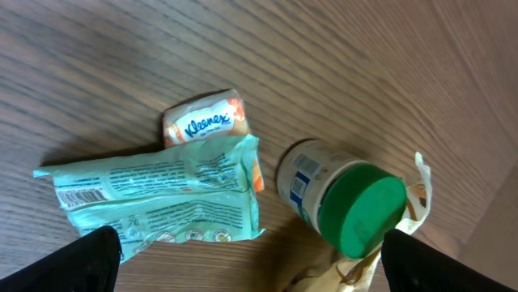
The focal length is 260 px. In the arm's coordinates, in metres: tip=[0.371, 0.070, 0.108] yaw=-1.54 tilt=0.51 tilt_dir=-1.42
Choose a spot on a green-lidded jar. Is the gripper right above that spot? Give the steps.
Green-lidded jar: at (346, 195)
Spot straight below the gripper: (200, 169)
Gap right in the picture ~ 0.086 m
Gap up in the picture ~ -0.027 m
Picture right, in the arm's axes = (cos(yaw), sin(yaw)) = (cos(-1.54), sin(-1.54)) = (0.031, -1.000)
Picture up, in the arm's axes = (-sin(yaw), cos(yaw)) = (1.000, 0.031)
Move = gap right * picture right + gap up * picture up = 0.086 * (0.031, -1.000) + (-0.027) * (1.000, 0.031) = (-0.024, -0.087) m
New position = tip + move = (0.371, 0.070) + (-0.024, -0.087) = (0.347, -0.017) m
Length of the move = sqrt((-0.024)**2 + (-0.087)**2) = 0.090 m
Lined up (within 0.02 m)? 0.090 >= 0.02, so no
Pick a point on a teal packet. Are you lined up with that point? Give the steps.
Teal packet: at (173, 195)
Spot straight below the gripper: (200, 169)
Gap right in the picture ~ -0.016 m
Gap up in the picture ~ -0.017 m
Picture right, in the arm's axes = (cos(yaw), sin(yaw)) = (cos(-1.54), sin(-1.54)) = (0.031, -1.000)
Picture up, in the arm's axes = (-sin(yaw), cos(yaw)) = (1.000, 0.031)
Move = gap right * picture right + gap up * picture up = -0.016 * (0.031, -1.000) + (-0.017) * (1.000, 0.031) = (-0.017, 0.015) m
New position = tip + move = (0.371, 0.070) + (-0.017, 0.015) = (0.354, 0.085) m
Length of the move = sqrt((-0.017)**2 + 0.015**2) = 0.023 m
Lined up (within 0.02 m)? 0.023 >= 0.02, so no
